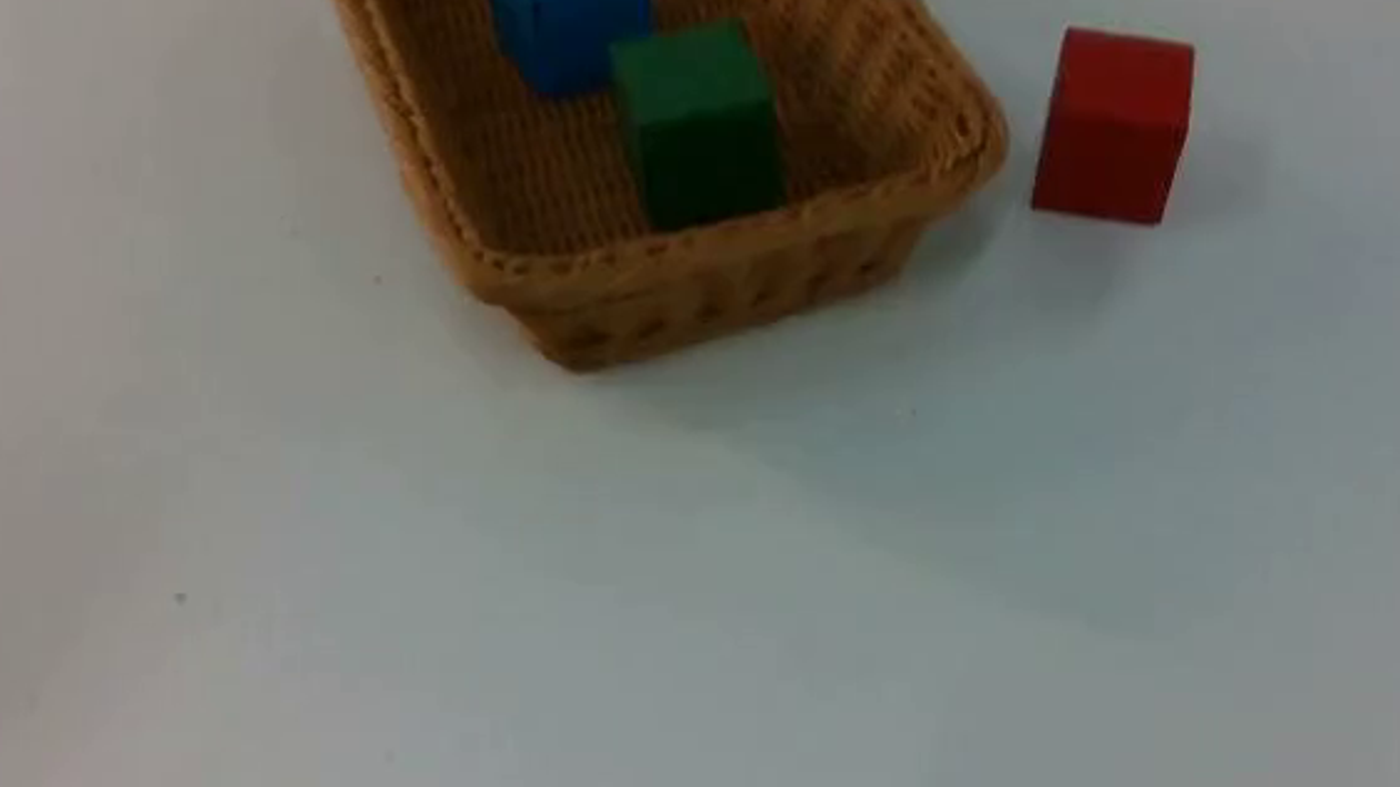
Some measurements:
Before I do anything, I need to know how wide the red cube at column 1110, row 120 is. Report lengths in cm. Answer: 4.8cm
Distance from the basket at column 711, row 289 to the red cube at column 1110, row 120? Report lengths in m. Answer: 0.160m
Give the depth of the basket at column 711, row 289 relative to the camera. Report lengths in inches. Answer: 19.6in
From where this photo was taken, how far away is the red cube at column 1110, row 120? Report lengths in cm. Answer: 53.7cm
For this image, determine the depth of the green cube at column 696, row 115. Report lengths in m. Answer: 0.514m
